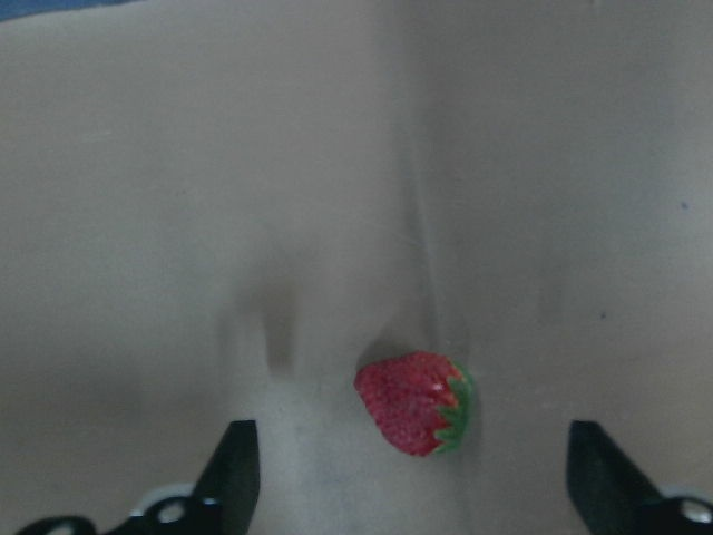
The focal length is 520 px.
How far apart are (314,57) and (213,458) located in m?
0.115

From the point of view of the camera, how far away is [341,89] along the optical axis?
16.0 centimetres

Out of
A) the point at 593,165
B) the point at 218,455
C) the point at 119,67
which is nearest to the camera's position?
the point at 218,455

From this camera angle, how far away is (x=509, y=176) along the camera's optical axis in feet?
0.565

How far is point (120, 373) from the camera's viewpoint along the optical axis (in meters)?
0.165

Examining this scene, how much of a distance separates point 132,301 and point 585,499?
0.138 m

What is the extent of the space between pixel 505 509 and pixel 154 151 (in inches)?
6.89

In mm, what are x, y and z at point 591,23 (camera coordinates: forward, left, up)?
(168, -73, 79)

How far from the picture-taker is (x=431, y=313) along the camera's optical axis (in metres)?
0.177

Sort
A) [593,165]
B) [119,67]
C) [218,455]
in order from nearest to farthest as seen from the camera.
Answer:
[218,455] < [119,67] < [593,165]

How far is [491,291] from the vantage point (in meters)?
0.179

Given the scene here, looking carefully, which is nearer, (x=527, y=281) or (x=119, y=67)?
(x=119, y=67)

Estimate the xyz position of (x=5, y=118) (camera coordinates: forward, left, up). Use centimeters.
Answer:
(14.8, 10.3, 4.2)

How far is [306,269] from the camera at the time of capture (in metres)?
0.168

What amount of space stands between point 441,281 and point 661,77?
101mm

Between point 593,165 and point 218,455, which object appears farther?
point 593,165

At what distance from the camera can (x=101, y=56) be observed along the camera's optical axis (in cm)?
14.9

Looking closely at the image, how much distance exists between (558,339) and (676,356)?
0.161 ft

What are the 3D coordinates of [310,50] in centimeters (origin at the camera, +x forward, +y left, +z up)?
(15.7, 1.7, 6.5)

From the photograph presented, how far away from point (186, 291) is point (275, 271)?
0.093 feet

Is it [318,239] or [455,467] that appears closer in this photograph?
[318,239]

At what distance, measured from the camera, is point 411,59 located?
161 mm

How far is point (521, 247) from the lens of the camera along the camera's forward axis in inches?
6.99
